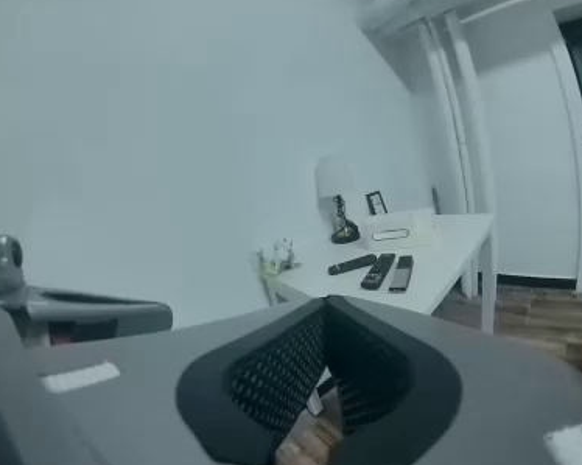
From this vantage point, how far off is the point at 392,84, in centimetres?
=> approximately 130.6 centimetres
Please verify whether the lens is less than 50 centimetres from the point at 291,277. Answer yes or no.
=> no
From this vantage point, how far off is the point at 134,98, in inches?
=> approximately 24.3 inches
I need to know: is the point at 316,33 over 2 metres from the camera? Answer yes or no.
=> no
